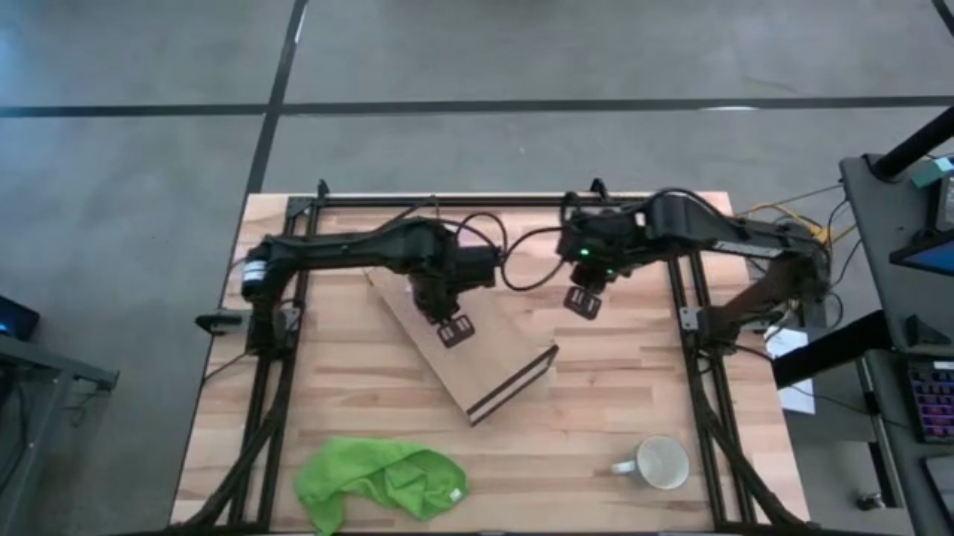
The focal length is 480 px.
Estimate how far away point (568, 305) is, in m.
0.72
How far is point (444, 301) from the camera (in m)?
0.77
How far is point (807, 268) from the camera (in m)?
0.63
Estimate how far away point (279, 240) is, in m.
0.65
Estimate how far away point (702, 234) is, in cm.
58.5
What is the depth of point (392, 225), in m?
0.64
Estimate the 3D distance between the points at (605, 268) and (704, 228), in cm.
15.7
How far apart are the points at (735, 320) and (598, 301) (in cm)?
29.5
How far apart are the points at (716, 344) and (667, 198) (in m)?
0.44
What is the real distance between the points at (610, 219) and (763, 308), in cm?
36.2
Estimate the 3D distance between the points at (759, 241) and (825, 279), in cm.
14.5
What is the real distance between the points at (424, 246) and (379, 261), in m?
0.07
